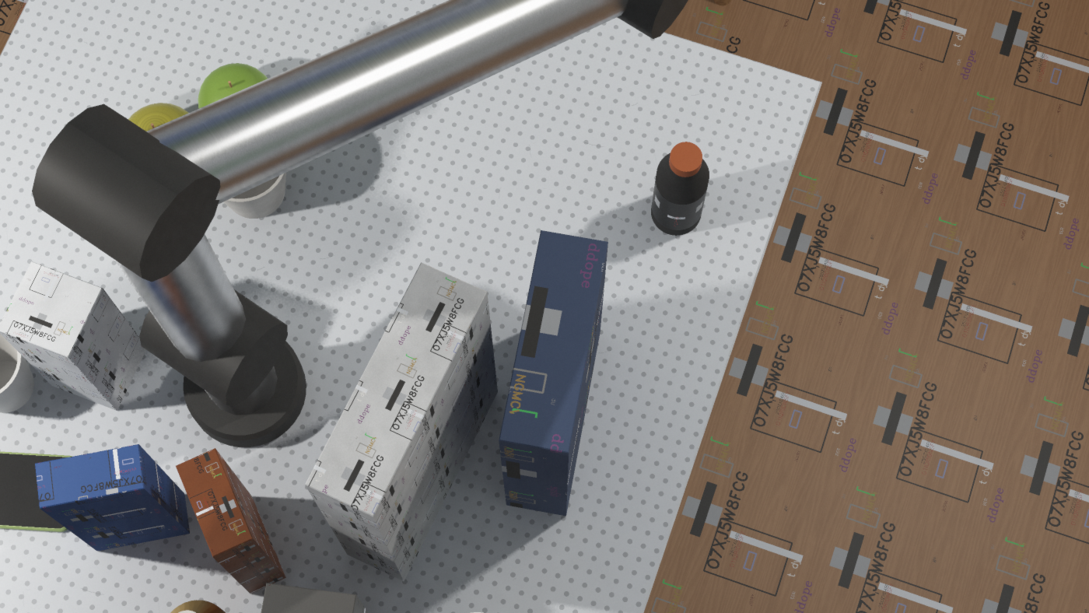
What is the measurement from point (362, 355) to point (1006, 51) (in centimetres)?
134.1

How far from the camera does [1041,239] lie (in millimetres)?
2539

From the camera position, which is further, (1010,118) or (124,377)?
(1010,118)

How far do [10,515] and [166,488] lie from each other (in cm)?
18.3

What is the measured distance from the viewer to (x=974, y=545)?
2.399 metres

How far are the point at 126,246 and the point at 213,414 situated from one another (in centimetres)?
49.8

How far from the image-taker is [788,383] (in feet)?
8.113

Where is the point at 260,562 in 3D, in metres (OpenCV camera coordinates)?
(-0.249, 0.225, 1.542)

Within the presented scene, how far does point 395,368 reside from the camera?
1388mm

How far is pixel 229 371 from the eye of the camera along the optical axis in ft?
4.846

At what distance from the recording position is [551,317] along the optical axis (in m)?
1.451

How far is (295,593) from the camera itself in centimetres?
145.5

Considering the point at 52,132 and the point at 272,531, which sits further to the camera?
the point at 52,132

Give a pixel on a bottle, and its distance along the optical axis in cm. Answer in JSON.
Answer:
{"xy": [680, 190], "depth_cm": 164.3}

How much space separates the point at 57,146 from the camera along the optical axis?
1.178 meters

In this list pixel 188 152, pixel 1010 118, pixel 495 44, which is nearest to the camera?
pixel 188 152

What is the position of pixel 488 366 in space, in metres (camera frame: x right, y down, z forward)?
(-0.050, 0.053, 1.575)

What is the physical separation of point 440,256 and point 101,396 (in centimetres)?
35.2
